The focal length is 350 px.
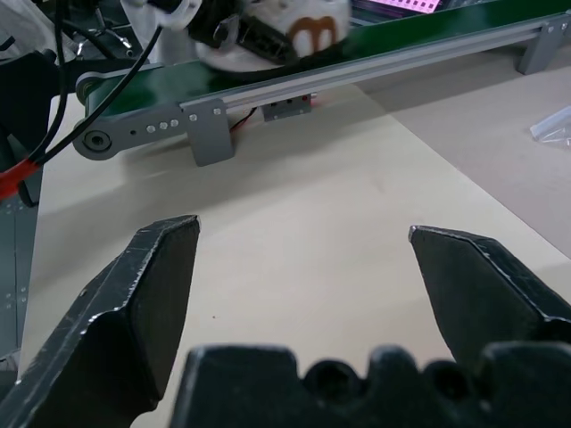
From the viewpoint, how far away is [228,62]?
0.340 metres

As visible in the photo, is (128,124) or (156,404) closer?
(156,404)

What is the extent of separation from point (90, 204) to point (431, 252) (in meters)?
0.330

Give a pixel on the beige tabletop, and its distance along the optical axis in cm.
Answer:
(312,204), 32.0 cm

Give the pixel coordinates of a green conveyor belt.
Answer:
[294,63]

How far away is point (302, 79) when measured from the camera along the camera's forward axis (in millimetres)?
362

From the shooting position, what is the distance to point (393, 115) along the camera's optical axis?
1.388ft

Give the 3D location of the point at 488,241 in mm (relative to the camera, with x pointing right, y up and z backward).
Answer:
(44, -6, -76)

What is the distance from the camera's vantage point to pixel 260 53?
33.7cm

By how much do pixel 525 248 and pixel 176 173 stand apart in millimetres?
316

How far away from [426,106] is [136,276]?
17.49 inches

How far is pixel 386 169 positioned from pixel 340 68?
0.120m

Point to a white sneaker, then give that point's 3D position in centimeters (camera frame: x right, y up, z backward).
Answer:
(294, 28), at (1.1, 17.9, -34.1)

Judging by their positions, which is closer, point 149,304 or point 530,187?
point 149,304

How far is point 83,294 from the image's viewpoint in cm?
6.1

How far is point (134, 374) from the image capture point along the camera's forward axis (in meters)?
0.062

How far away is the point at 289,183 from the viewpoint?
343 millimetres

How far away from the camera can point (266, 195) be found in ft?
1.087

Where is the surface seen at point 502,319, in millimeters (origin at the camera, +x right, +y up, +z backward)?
(41, -20, -66)

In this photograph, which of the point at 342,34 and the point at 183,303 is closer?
the point at 183,303
